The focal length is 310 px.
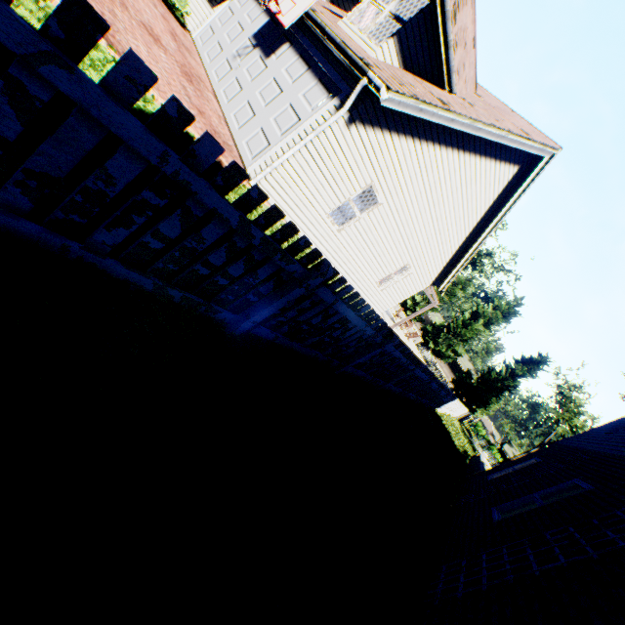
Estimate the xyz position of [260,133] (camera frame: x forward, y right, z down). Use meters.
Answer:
(8.14, -1.36, -4.67)

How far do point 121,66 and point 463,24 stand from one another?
993 centimetres

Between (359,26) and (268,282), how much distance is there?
9.69 m

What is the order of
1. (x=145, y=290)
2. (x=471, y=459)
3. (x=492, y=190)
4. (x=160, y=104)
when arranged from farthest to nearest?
(x=471, y=459)
(x=492, y=190)
(x=160, y=104)
(x=145, y=290)

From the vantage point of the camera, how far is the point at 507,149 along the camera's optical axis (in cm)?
938

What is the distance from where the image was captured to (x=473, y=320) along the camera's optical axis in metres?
40.2

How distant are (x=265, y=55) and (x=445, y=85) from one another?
5286 millimetres

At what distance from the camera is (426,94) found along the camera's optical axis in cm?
707

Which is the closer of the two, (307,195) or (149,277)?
(149,277)

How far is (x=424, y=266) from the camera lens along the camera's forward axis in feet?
44.2

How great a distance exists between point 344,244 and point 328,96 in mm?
4201

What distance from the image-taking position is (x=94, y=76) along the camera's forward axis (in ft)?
11.8

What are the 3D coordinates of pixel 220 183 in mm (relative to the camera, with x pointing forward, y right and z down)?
(1819, -537, -753)

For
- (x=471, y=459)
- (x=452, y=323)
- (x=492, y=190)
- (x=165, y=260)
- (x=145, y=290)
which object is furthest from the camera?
(x=452, y=323)

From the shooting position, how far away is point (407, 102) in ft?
21.3

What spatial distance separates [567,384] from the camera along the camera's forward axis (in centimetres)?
4809

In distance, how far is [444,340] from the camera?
129 feet

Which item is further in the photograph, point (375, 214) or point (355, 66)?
point (375, 214)

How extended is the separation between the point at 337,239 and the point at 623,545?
8.72 meters

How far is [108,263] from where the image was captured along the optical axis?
1.96 m

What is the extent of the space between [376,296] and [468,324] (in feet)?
98.2

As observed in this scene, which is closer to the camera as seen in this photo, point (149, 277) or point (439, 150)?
point (149, 277)

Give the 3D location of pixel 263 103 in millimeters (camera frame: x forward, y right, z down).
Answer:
(8516, -1344, -5708)
